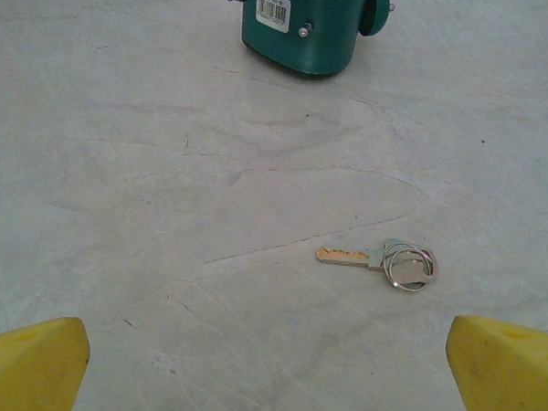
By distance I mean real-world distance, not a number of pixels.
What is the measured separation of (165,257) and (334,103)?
0.481 ft

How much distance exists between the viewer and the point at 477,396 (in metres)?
0.084

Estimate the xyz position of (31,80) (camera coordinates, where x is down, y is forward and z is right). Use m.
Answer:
(-0.089, 0.247, -0.173)

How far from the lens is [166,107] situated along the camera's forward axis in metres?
0.231

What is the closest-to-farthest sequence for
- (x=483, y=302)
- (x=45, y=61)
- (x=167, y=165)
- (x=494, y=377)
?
(x=494, y=377) → (x=483, y=302) → (x=167, y=165) → (x=45, y=61)

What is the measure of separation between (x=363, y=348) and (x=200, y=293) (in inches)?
2.76

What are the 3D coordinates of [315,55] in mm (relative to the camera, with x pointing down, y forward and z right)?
(-98, 234, 27)

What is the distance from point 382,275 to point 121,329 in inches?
4.43

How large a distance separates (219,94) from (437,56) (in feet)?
0.561

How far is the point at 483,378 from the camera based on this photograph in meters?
0.081

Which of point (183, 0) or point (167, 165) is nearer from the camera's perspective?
point (167, 165)

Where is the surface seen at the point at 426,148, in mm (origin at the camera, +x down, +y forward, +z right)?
(-34, 212, 89)

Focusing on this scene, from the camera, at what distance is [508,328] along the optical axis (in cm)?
8.4

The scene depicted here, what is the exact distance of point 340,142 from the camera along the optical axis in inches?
8.40

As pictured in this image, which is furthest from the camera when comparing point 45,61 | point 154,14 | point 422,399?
point 154,14

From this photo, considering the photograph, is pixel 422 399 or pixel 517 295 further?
pixel 517 295

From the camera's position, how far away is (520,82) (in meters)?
0.255

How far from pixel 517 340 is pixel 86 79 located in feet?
0.917

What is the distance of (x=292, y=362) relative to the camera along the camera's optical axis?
13.7 centimetres

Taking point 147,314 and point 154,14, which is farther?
point 154,14

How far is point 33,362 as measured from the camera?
7.2 centimetres

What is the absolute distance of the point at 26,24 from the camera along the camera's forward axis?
0.298 meters

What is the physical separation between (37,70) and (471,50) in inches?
12.98
